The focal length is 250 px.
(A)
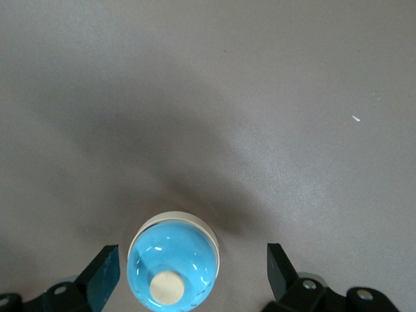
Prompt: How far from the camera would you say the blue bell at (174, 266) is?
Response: About 14.9 cm.

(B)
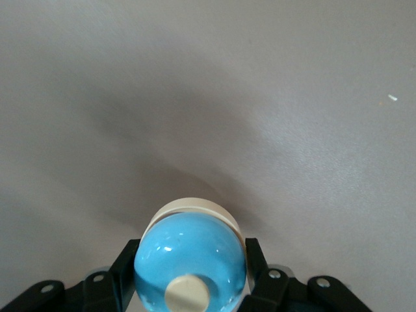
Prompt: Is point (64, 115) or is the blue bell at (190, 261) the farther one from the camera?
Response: The farther one is point (64, 115).

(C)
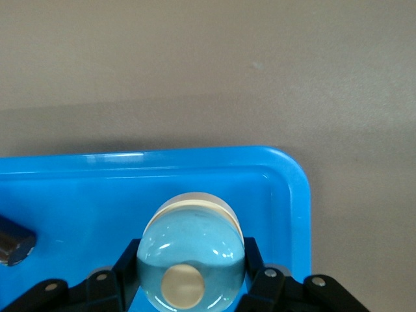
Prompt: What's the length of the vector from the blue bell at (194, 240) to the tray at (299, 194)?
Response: approx 9.1 cm

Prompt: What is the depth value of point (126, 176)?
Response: Looks like 21.9 cm.

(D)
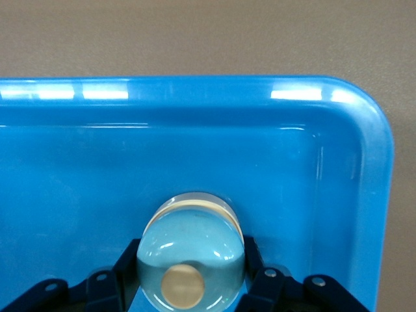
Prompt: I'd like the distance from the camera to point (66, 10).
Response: Around 14.5 cm.

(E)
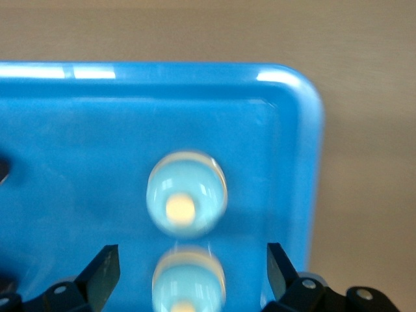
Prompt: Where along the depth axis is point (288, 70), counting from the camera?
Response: I'd estimate 15.7 cm.

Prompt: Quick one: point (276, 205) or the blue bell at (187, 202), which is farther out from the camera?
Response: That's point (276, 205).

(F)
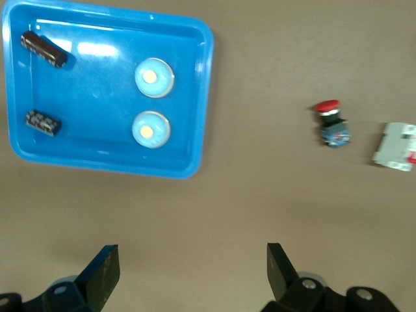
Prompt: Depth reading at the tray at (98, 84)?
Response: Approximately 44.0 cm.

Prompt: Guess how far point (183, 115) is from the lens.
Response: Close to 45.2 cm.

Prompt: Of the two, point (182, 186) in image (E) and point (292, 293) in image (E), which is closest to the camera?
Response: Point (292, 293) in image (E), by the look of it.

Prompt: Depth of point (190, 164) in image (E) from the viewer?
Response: I'd say 18.5 cm.

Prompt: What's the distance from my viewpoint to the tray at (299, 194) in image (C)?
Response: The camera is 17.5 cm from the tray at (299, 194) in image (C).

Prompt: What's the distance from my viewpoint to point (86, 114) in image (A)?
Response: Somewhere near 17.6 cm.

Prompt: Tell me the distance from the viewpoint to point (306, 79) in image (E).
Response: Estimated at 15.8 cm.

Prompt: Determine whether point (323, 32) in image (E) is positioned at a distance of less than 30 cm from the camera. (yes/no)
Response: Yes.

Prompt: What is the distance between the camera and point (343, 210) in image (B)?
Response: Point (343, 210) in image (B) sits about 17.9 cm away.

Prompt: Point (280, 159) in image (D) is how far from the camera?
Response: It's 14.5 cm away.

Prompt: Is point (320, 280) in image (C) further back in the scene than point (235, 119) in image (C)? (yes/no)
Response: No.

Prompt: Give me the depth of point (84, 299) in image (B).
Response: 9.5 cm.

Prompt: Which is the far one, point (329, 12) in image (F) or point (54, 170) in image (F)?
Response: My answer is point (54, 170) in image (F).

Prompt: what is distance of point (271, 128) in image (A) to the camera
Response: That's 17.6 cm.

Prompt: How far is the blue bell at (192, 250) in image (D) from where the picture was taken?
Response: Its depth is about 11.7 cm.

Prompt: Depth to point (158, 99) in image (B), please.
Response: The depth is 17.7 cm.

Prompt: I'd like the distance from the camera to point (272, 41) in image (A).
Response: Maybe 17.1 cm.

